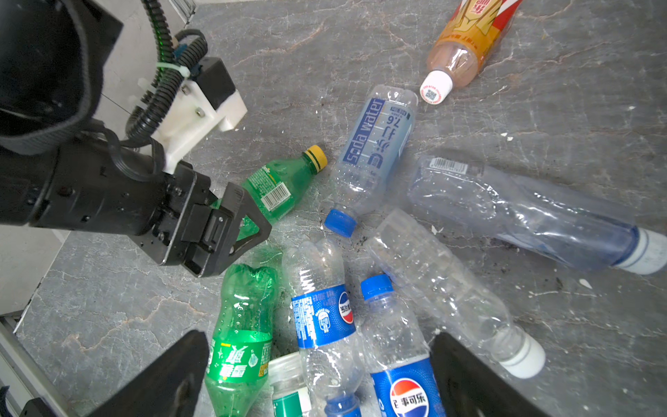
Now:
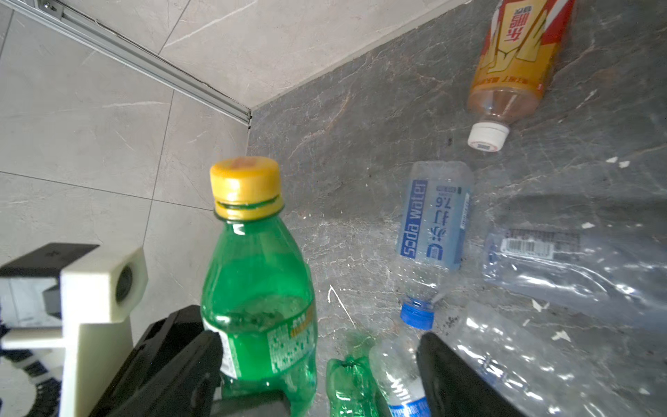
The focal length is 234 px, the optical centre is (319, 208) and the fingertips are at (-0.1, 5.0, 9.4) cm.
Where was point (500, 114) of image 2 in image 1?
[451, 69]
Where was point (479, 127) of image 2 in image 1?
[434, 74]
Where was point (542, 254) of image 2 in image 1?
[458, 170]
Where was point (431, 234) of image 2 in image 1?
[377, 145]
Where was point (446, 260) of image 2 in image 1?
[383, 170]
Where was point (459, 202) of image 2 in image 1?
[405, 126]
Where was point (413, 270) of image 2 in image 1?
[352, 175]
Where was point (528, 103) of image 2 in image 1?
[470, 70]
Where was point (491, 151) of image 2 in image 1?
[433, 103]
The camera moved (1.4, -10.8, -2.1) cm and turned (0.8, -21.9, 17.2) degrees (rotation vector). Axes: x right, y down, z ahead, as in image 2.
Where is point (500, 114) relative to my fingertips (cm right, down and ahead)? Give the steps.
Same point in image 1: (451, 69)
Lens distortion: small
Without the rotation = (451, 69) rotated by (-0.8, 21.9, -17.2) degrees = (533, -29)
Shift in y = -29 − 114 = -143 px
Pixels from centre = -29 − 208 = -237 px
Depth = (focal length × move down − pixels from centre × move ahead) ÷ shift = (234 × (-10.8) − (-237) × (-2.1)) ÷ (-143) = (-2527.2 − 497.7) ÷ (-143) = -3024.9 ÷ (-143) = 21.2 cm
Right of the camera ≈ 16.5 cm
Down from the camera ≈ -8.0 cm
Offset = (right, down, depth) − fingertips = (16.5, -8.0, 21.2) − (-0.1, 5.0, 9.4) = (16.6, -13.0, 11.8) cm
If I closed now, would that point be between the fingertips? no
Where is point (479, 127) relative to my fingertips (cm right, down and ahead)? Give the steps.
Same point in image 1: (434, 74)
Lens distortion: small
Without the rotation = (434, 74) rotated by (-0.8, 21.9, -17.2) degrees = (509, -10)
Shift in y = -10 − 127 = -137 px
Pixels from centre = -10 − 208 = -218 px
Depth = (focal length × move down − pixels from centre × move ahead) ÷ shift = (234 × (-10.8) − (-218) × (-2.1)) ÷ (-137) = (-2527.2 − 457.8) ÷ (-137) = -2985 ÷ (-137) = 21.8 cm
Right of the camera ≈ 15.1 cm
Down from the camera ≈ -7.1 cm
Offset = (right, down, depth) − fingertips = (15.1, -7.1, 21.8) − (-0.1, 5.0, 9.4) = (15.2, -12.1, 12.4) cm
If I closed now, would that point be between the fingertips? no
